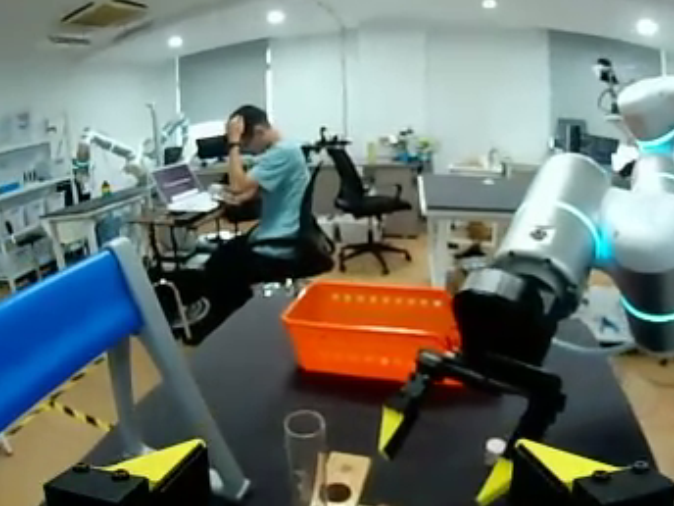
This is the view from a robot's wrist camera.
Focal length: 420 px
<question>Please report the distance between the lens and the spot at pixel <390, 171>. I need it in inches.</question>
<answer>The camera is 153 inches from the spot at pixel <390, 171>.</answer>
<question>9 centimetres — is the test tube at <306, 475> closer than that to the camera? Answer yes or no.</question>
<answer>No.</answer>
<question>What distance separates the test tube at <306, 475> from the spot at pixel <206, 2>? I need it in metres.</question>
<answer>The distance is about 4.58 metres.</answer>
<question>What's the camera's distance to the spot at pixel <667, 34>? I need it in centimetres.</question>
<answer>315 centimetres, roughly.</answer>
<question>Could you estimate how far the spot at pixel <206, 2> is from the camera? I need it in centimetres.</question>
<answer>The depth is 361 centimetres.</answer>
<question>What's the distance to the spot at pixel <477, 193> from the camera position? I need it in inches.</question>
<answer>The spot at pixel <477, 193> sits about 85 inches away.</answer>
